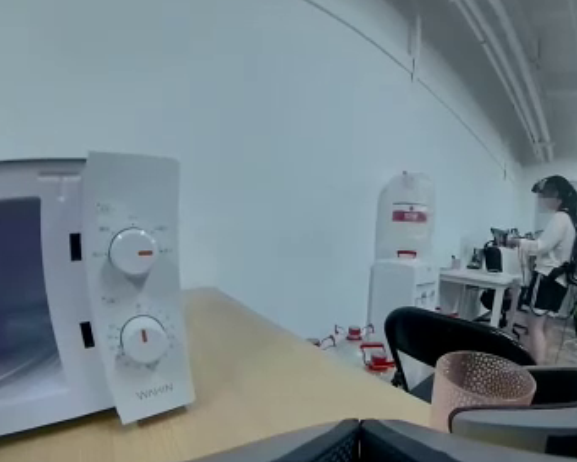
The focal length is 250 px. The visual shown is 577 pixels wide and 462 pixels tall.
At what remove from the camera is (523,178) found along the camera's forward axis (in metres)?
3.563

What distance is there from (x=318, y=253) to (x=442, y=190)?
131.6cm

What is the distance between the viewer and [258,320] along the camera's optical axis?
1.854 ft

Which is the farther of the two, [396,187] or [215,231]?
[396,187]

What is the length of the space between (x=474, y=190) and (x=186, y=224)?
259.7 centimetres

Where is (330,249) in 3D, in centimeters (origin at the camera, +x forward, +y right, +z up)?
(123.1, 20.1, -8.6)

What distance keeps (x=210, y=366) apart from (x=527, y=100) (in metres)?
3.724

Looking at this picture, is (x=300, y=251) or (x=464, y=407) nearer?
(x=464, y=407)

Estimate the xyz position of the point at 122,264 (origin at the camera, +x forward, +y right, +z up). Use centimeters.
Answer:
(19.7, -13.3, -2.1)

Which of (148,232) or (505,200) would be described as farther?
(505,200)

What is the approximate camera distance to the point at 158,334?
21.1 centimetres

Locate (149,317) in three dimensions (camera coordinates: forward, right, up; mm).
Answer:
(213, -125, -69)

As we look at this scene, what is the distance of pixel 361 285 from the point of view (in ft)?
4.413

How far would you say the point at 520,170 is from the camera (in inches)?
136.49

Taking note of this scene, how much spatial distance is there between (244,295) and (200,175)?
18.31 inches

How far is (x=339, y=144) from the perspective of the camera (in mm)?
1255

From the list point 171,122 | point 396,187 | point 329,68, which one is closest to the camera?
point 171,122

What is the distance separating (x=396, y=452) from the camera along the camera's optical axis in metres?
0.058

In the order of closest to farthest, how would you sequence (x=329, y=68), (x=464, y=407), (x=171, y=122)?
(x=464, y=407), (x=171, y=122), (x=329, y=68)

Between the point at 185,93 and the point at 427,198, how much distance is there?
1.183m

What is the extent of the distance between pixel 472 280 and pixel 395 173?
92.4cm

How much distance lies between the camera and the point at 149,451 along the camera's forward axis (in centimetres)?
16.6

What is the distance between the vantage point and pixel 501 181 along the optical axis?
2770 mm
